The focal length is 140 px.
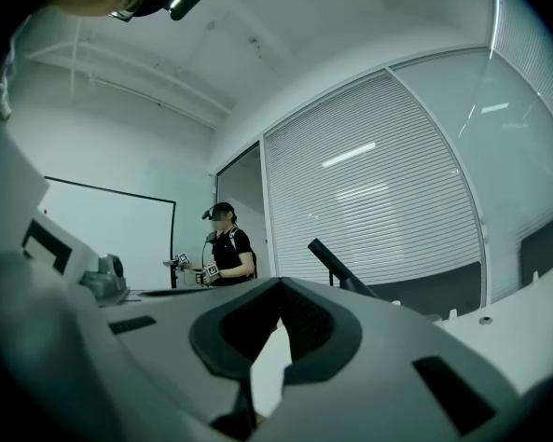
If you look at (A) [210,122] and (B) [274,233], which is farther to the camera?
(A) [210,122]

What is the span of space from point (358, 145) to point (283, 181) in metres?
0.58

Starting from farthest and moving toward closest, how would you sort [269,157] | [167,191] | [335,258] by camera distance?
[167,191] > [269,157] > [335,258]

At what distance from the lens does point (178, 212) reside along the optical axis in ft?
4.69

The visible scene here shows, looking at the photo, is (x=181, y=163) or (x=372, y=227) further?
(x=181, y=163)

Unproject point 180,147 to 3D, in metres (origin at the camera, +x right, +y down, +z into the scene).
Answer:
(-1.353, -0.995, 1.615)

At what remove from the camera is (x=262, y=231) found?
2.55m

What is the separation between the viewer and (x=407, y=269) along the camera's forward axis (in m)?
0.50

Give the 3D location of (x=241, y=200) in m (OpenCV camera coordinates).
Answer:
(-0.605, -0.363, 2.413)

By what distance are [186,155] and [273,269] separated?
1872mm

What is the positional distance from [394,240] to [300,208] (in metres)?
0.59

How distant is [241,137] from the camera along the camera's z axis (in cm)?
147.8

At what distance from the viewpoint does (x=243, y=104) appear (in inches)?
62.78

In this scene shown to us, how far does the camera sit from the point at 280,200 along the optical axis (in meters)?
1.05

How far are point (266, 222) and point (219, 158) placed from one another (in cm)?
126.1

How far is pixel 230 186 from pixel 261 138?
4.125 ft

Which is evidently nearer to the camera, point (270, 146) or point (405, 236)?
point (405, 236)

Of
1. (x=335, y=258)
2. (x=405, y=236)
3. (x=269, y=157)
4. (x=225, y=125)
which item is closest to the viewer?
(x=335, y=258)

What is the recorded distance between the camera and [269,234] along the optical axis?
3.493ft

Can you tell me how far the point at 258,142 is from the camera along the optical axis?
1314 millimetres

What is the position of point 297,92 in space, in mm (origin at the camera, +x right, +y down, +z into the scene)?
(179, -1210, 1024)

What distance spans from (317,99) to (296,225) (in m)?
1.03

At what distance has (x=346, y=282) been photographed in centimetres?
36.6
